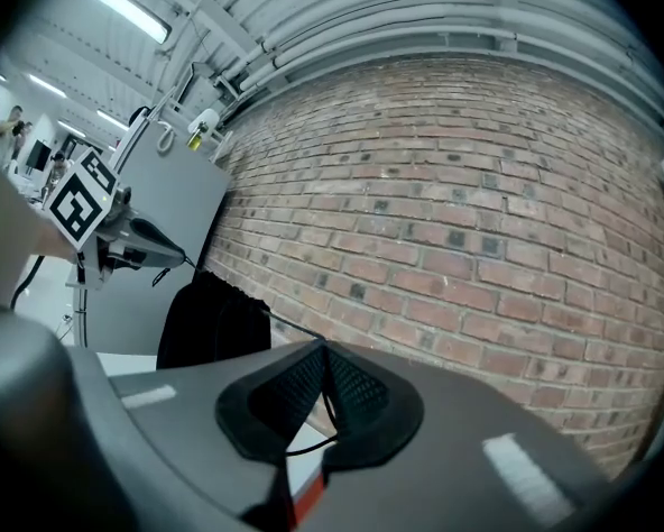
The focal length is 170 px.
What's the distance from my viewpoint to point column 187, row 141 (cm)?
52.1 centimetres
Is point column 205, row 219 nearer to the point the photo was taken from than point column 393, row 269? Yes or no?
No
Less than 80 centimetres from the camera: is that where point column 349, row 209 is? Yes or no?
Yes
